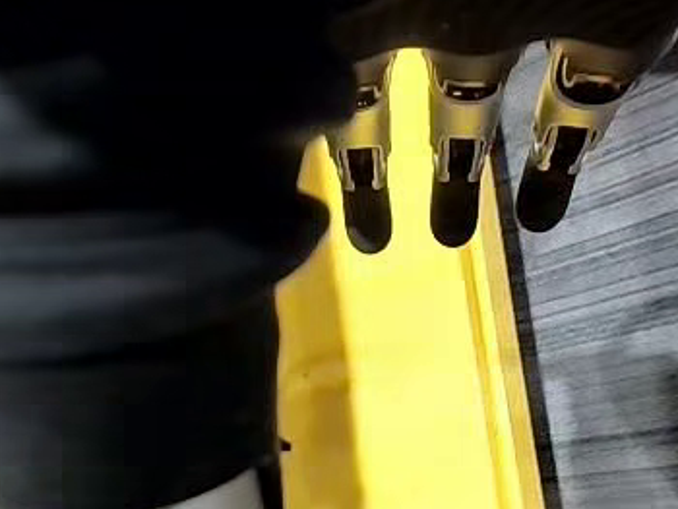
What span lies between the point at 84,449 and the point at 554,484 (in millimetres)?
635

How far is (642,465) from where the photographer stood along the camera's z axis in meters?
0.54

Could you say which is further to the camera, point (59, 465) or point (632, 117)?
point (632, 117)

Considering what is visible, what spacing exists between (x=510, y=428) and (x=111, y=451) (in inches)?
17.00

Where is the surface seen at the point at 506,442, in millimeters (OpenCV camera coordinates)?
(134, 151, 441)

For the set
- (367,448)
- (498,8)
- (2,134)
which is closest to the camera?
(2,134)

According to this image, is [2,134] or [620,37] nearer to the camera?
[2,134]

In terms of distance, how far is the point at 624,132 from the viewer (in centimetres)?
58.8

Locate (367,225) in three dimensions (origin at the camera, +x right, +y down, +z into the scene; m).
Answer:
(0.008, -0.008, 0.163)

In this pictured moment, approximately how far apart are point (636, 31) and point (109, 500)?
0.09m

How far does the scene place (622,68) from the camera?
0.334ft

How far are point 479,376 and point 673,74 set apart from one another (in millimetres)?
367

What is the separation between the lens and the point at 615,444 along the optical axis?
55.7cm

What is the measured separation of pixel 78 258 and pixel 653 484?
2.047 feet

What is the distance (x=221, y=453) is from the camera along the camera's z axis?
0.07m

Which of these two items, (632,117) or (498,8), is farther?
(632,117)

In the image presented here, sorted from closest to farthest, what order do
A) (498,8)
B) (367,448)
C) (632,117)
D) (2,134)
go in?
1. (2,134)
2. (498,8)
3. (367,448)
4. (632,117)

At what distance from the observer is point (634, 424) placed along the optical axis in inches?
21.52

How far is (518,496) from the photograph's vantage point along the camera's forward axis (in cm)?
43.1

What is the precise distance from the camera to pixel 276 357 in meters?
0.07

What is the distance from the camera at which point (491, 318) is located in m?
0.47

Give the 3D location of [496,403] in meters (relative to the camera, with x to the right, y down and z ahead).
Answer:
(0.128, 0.121, 0.452)

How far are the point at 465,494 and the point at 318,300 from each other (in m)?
0.21
